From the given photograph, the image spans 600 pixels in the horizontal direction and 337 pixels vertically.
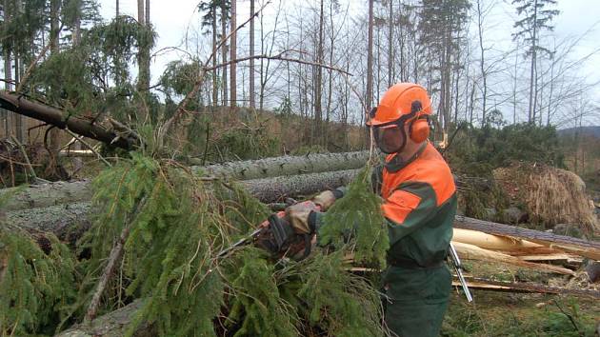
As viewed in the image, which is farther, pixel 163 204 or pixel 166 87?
pixel 166 87

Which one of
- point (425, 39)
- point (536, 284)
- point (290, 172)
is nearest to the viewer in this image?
point (536, 284)

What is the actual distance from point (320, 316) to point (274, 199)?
2.80 meters

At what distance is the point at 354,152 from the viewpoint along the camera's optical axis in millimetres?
7656

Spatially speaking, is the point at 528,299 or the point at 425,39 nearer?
the point at 528,299

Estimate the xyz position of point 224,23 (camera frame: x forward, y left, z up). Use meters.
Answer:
(16.02, 2.57, 4.94)

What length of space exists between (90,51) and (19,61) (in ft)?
10.1

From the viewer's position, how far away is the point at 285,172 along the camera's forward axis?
6.09 m

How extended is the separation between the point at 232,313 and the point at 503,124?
1305cm

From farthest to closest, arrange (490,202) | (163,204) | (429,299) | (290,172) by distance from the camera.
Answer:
(490,202), (290,172), (429,299), (163,204)

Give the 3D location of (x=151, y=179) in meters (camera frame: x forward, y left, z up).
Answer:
(2.21, 0.69, -0.05)

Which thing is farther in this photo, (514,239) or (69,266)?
(514,239)

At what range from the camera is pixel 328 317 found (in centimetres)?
250

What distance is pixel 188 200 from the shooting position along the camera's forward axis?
2.16m

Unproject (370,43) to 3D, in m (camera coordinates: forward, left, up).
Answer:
(15.45, -2.33, 4.11)

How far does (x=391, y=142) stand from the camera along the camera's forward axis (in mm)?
2473

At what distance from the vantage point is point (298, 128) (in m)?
13.7

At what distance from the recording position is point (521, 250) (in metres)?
5.52

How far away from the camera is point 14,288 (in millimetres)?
1938

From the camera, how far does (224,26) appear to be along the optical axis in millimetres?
16172

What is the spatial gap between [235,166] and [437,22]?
1696 centimetres

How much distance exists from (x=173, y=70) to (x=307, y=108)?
10.4 m

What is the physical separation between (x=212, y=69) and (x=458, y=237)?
3601 mm
